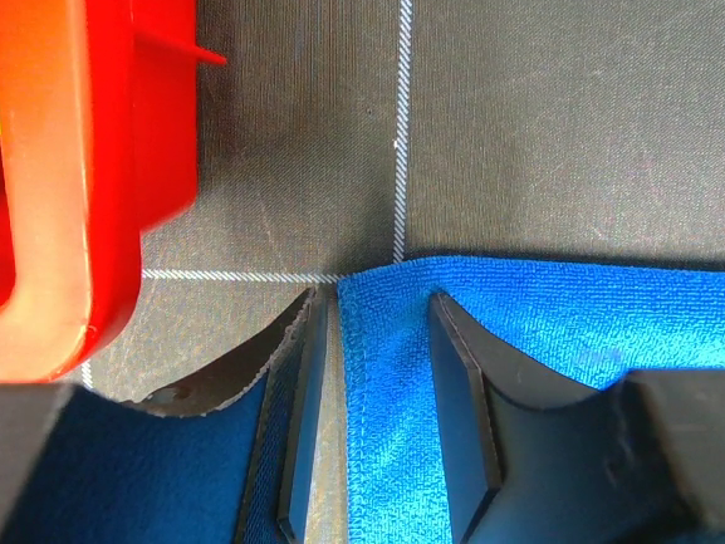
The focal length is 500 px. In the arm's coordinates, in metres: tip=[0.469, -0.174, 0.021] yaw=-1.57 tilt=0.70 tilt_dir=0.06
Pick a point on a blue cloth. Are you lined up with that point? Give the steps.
Blue cloth: pixel (594, 323)
Going straight down, the gripper lands at: (377, 304)
Error right in the image ≈ 0.066 m
Error up in the image ≈ -0.005 m
Image right, in the arm's axes = (cos(yaw), sin(yaw)) = (cos(-1.57), sin(-1.57)) = (0.001, -1.000)
Image up, in the arm's axes = (-sin(yaw), cos(yaw)) = (1.000, 0.001)
Move = error right × image right + error up × image up = 0.066 × (0.001, -1.000) + (-0.005) × (1.000, 0.001) = (-0.005, -0.066) m
New position = tip + move = (0.469, -0.174) + (-0.005, -0.066) = (0.464, -0.240) m
Length of the move = √((-0.005)² + (-0.066)²) = 0.066 m
Lined up (within 0.02 m)? 0.066 ≥ 0.02, so no
